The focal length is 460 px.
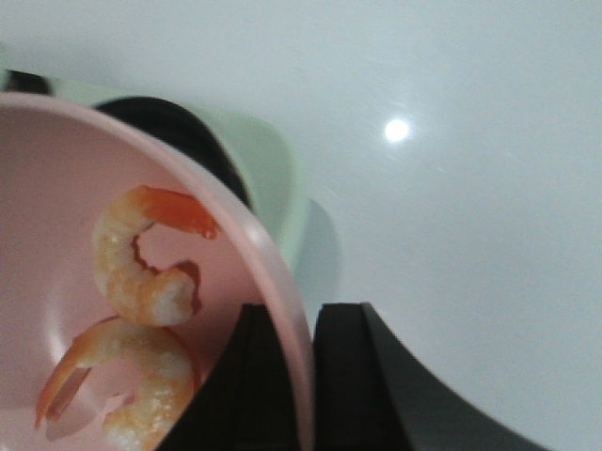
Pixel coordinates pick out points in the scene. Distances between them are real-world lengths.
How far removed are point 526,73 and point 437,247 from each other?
12.1 centimetres

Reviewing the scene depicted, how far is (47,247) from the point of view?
152mm

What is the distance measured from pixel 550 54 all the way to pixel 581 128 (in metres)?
0.052

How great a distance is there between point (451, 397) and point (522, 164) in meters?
0.231

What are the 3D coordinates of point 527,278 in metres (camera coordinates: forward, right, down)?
(0.256, 0.125, 0.035)

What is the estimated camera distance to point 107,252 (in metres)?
0.150

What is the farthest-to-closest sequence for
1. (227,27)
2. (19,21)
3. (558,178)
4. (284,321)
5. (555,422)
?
(19,21) → (227,27) → (558,178) → (555,422) → (284,321)

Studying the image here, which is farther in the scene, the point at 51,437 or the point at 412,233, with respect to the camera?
the point at 412,233

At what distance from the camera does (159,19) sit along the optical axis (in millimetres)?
391

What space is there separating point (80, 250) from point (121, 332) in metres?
0.030

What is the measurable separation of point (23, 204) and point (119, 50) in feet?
0.972

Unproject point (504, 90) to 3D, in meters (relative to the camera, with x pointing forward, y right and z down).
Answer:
(0.289, 0.128, -0.077)

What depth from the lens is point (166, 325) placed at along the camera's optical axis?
0.497ft

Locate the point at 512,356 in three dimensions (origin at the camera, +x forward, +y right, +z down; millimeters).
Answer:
(247, 113, 75)

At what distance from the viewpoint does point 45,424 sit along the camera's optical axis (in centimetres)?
15.0

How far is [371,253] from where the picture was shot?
0.941ft

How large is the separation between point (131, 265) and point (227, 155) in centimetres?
11.2

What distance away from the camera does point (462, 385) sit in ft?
0.820

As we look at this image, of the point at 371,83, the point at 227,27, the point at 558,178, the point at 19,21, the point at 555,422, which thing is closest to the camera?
the point at 555,422

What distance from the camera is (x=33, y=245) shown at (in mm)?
150

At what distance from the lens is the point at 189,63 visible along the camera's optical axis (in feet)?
1.213

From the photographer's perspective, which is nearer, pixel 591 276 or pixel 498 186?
pixel 591 276

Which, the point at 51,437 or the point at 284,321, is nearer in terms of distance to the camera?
the point at 284,321
